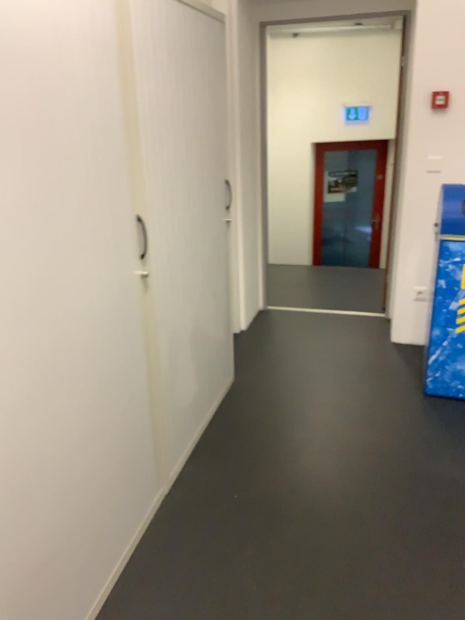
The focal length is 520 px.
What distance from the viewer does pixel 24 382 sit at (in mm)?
1210

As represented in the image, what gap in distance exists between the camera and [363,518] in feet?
6.46

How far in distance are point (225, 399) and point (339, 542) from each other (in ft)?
3.71

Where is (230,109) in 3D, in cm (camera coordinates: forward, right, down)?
(323, -1, -120)

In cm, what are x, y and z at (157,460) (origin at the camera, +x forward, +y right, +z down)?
(208, -30, 63)

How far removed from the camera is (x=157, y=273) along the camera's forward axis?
6.43 feet

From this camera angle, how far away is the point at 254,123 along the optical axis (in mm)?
3510

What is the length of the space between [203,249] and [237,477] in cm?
105

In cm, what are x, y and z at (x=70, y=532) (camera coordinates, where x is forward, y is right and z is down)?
(146, -45, 64)

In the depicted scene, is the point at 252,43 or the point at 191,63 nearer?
the point at 191,63

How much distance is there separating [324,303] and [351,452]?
2.01 m

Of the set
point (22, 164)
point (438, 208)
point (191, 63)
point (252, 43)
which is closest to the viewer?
point (22, 164)

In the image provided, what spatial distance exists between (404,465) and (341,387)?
72 centimetres

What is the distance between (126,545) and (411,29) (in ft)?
10.0

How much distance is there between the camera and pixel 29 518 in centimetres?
127

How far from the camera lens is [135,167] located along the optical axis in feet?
5.52

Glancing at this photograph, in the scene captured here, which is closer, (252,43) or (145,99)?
(145,99)

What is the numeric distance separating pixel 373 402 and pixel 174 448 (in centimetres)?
113

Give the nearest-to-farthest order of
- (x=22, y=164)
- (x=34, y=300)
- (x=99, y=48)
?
(x=22, y=164) < (x=34, y=300) < (x=99, y=48)

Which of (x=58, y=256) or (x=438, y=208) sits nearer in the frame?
(x=58, y=256)

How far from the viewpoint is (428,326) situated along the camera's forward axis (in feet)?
8.75

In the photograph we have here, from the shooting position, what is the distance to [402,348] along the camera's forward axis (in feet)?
11.0

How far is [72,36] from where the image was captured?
1.32 metres
